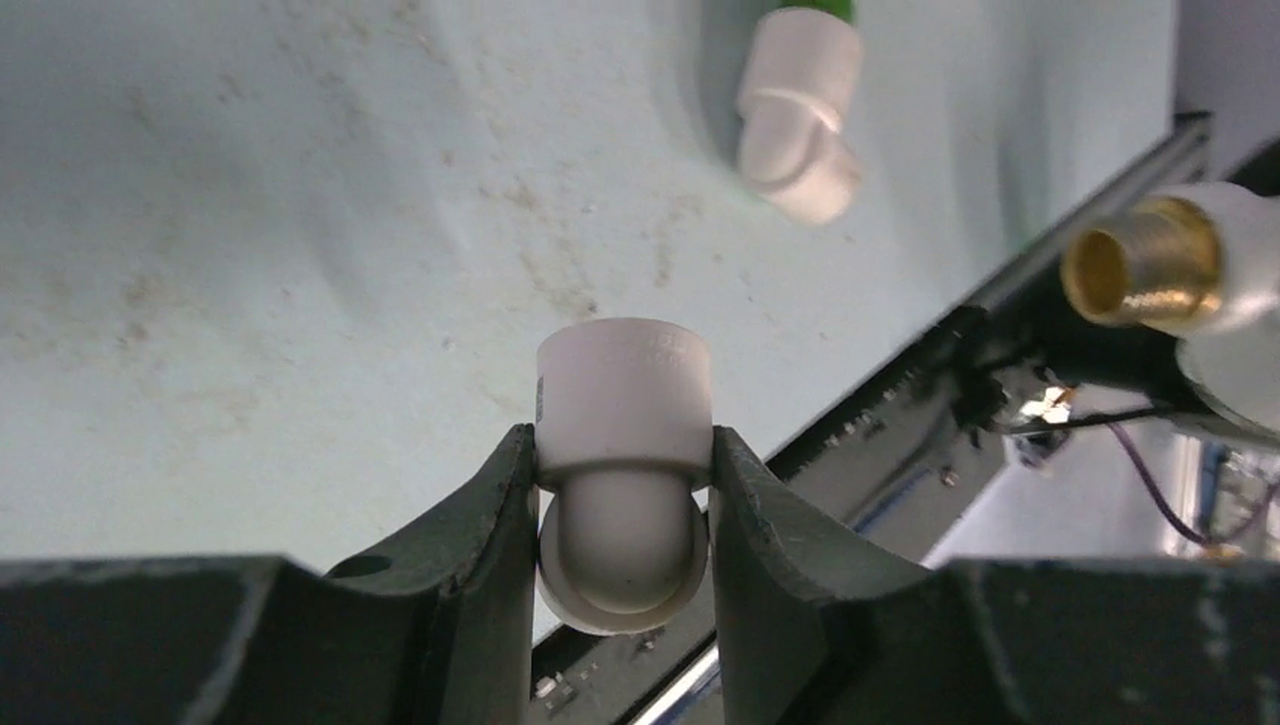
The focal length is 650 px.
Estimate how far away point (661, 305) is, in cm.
23.4
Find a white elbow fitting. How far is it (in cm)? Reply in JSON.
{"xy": [624, 369], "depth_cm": 12.4}
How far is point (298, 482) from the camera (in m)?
0.171
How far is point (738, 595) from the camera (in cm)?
9.5
